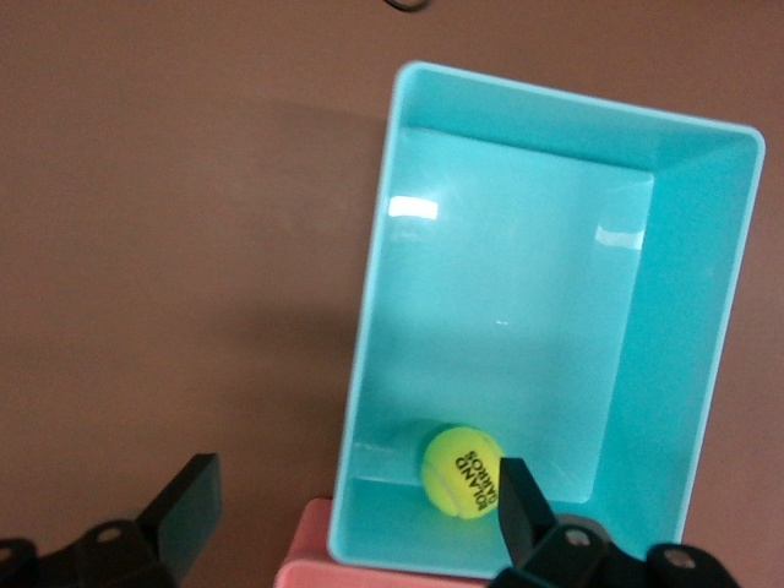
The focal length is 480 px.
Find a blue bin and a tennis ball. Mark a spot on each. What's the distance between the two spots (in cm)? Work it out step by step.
Blue bin: at (559, 232), depth ≈ 40.0 cm
Tennis ball: at (461, 462), depth ≈ 35.0 cm
Offset in the image plane ≈ 19.9 cm
Depth offset = 40.0 - 35.0 = 5.0 cm
Straight-line distance = √(offset in the image plane² + depth offset²) = √(19.9² + 5.0²) = 20.5 cm
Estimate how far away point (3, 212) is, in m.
0.362
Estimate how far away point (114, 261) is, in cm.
37.2
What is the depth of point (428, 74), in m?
0.294
